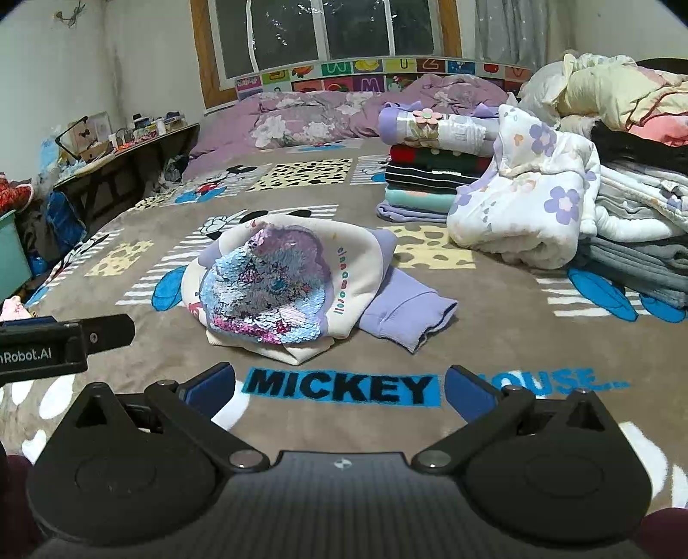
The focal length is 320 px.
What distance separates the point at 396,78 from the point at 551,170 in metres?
1.46

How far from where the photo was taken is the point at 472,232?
0.40 metres

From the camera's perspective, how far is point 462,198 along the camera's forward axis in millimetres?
415

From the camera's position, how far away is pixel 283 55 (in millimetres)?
1420

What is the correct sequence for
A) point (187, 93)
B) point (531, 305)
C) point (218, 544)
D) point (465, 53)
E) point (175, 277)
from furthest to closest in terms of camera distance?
point (187, 93) > point (465, 53) > point (175, 277) > point (531, 305) > point (218, 544)

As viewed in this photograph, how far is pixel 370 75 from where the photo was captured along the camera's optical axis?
1.43 m

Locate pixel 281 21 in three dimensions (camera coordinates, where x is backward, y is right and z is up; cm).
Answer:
(-129.3, -32.5, 149.5)

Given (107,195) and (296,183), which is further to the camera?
(107,195)

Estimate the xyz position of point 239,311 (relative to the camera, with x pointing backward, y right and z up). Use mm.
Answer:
(-264, -86, -18)

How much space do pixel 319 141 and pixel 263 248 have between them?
125.7 centimetres

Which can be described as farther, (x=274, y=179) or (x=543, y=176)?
(x=274, y=179)

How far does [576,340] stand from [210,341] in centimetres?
38.4

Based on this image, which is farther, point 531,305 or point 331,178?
point 331,178

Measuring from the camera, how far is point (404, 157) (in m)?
0.48

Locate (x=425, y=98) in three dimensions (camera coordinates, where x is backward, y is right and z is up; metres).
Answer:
(-1.311, 0.413, 0.927)

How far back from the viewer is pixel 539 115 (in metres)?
0.78

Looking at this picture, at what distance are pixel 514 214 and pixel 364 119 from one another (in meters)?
1.16

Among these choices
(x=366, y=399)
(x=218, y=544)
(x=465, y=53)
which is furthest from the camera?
(x=465, y=53)

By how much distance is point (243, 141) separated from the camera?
4.500 ft

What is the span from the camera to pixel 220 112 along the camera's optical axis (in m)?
1.63

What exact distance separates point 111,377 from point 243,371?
166 millimetres

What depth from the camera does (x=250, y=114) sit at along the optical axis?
56.11 inches

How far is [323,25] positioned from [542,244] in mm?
1724
